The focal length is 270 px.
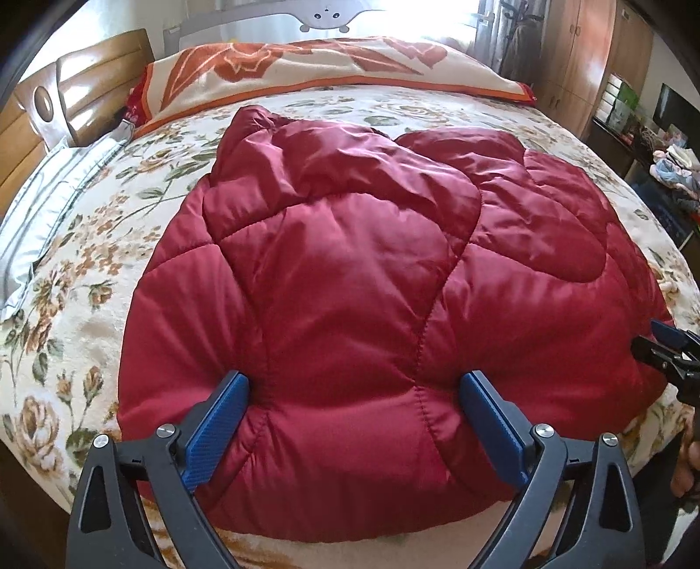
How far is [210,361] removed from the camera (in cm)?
12.0

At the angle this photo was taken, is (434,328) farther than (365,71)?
No

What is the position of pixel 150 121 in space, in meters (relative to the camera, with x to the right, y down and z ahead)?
(-0.735, -0.632, 0.630)

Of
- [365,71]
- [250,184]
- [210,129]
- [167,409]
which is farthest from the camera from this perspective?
[365,71]

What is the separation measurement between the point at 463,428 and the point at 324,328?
0.245 ft

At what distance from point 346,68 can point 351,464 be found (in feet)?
3.687

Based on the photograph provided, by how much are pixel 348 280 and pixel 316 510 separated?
10.3 centimetres

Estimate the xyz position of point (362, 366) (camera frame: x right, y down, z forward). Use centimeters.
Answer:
(0.4, 3.0, 11.2)

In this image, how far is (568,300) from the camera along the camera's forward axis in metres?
0.115

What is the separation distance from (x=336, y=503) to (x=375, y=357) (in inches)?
2.57

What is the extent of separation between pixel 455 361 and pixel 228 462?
11.1 cm

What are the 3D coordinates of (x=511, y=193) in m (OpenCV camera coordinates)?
(0.119, -0.076, 0.168)

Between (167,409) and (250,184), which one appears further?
(250,184)

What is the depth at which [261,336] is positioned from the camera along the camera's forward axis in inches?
4.98

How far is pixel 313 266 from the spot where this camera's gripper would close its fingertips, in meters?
0.052

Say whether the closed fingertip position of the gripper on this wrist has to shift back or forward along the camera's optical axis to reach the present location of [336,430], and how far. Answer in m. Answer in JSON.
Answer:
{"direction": "back", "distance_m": 0.030}

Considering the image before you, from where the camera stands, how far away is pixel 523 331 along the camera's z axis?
0.374 feet

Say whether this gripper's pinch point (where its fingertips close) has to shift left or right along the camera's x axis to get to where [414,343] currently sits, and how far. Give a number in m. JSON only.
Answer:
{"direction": "right", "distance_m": 0.028}

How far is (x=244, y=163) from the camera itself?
0.622 feet

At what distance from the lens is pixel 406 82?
0.812 meters

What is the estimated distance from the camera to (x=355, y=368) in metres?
0.112

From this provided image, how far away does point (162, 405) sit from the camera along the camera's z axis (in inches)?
3.90

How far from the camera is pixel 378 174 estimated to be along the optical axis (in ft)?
0.555

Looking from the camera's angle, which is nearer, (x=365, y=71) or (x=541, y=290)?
(x=541, y=290)

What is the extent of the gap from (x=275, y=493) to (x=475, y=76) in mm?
1452

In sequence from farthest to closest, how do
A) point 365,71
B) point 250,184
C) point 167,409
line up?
1. point 365,71
2. point 250,184
3. point 167,409

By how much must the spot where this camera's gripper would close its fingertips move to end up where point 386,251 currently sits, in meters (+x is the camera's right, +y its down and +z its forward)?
(0.018, -0.057, 0.005)
